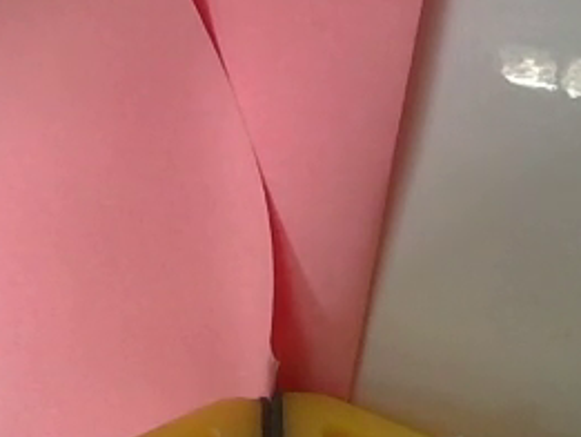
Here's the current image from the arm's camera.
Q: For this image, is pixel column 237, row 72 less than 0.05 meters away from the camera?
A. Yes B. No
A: B
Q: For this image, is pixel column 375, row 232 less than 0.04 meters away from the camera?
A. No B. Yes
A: A
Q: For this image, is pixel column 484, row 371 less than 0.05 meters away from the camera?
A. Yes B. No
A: B
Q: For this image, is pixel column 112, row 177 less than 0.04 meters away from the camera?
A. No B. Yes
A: A
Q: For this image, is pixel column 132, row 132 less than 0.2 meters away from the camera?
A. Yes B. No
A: A
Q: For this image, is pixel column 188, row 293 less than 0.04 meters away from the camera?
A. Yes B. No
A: B
